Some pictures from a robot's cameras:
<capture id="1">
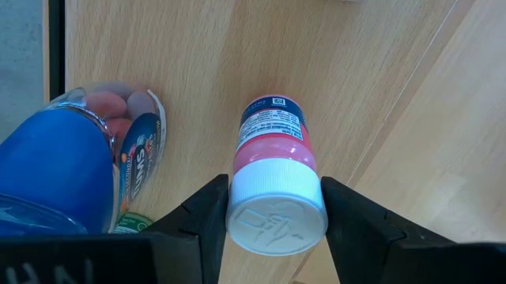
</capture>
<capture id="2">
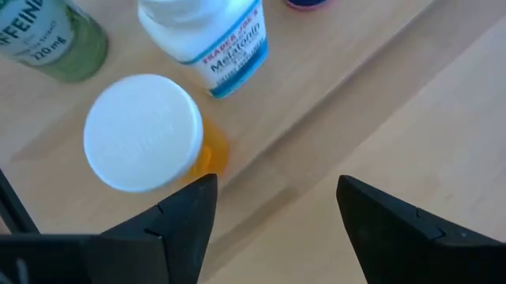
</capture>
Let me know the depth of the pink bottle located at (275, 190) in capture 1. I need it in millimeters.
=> 85 millimeters
